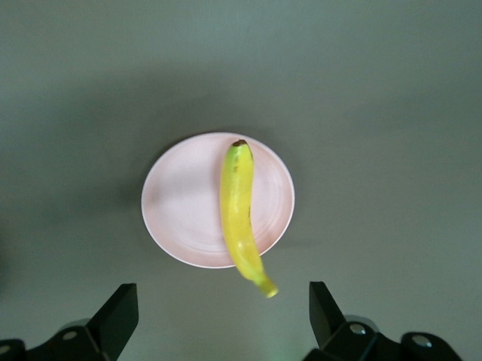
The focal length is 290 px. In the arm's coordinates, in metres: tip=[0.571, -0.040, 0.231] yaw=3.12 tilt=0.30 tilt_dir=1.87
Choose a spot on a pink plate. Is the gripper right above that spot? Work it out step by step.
Pink plate: pixel (181, 186)
Where the gripper would land: (215, 161)
Offset right in the picture ≈ -0.044 m
Offset up in the picture ≈ -0.033 m
Picture right, in the arm's axes = (cos(yaw), sin(yaw)) = (cos(3.12), sin(3.12)) = (-1.000, 0.022)
Picture up, in the arm's axes = (-sin(yaw), cos(yaw)) = (-0.022, -1.000)
Move = offset right × picture right + offset up × picture up = -0.044 × (-1.000, 0.022) + (-0.033) × (-0.022, -1.000) = (0.045, 0.032) m
New position = tip + move = (0.571, -0.040) + (0.045, 0.032) = (0.616, -0.008) m
Length of the move = √(0.045² + 0.032²) = 0.055 m
Lined up (within 0.02 m)? 0.055 ≥ 0.02, so no
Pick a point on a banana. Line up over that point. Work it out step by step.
Banana: pixel (238, 163)
Where the gripper would land: (215, 161)
Offset right in the picture ≈ 0.026 m
Offset up in the picture ≈ 0.009 m
Picture right, in the arm's axes = (cos(yaw), sin(yaw)) = (cos(3.12), sin(3.12)) = (-1.000, 0.022)
Picture up, in the arm's axes = (-sin(yaw), cos(yaw)) = (-0.022, -1.000)
Move = offset right × picture right + offset up × picture up = 0.026 × (-1.000, 0.022) + 0.009 × (-0.022, -1.000) = (-0.026, -0.008) m
New position = tip + move = (0.571, -0.040) + (-0.026, -0.008) = (0.545, -0.048) m
Length of the move = √((-0.026)² + (-0.008)²) = 0.027 m
Already lined up (within 0.02 m)? 0.027 ≥ 0.02, so no
